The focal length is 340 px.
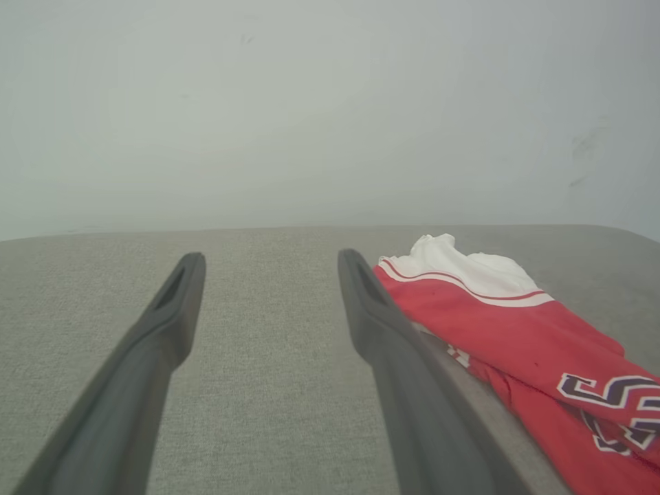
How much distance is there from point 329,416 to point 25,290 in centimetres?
32.2

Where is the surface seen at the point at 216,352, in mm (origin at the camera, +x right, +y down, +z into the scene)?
(-91, 84, 261)

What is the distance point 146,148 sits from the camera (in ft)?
1.846

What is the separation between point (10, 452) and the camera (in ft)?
0.578

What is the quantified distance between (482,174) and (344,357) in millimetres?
629

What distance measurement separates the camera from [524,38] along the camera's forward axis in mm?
643

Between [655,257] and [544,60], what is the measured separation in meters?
0.406

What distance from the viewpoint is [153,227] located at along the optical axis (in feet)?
2.078

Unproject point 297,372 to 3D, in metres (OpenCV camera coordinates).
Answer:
(-0.025, 0.096, 0.257)

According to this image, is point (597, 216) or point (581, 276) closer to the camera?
point (581, 276)

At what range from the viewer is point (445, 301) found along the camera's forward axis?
30.7cm

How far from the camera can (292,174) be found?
65.4 centimetres

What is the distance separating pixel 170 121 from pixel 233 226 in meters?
0.232

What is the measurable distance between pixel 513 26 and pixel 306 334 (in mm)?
682

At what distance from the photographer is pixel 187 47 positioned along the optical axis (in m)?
0.508

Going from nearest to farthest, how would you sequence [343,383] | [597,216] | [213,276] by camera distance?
[343,383], [213,276], [597,216]

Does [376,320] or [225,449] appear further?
[225,449]

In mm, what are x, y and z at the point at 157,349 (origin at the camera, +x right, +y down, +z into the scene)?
(-37, 22, 68)

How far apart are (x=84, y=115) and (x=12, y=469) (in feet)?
1.792

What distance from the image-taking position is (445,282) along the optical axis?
1.051 ft

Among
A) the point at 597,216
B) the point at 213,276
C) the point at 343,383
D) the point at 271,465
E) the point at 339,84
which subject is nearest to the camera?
the point at 271,465

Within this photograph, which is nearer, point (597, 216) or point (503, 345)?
point (503, 345)

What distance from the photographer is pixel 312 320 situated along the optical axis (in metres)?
0.308
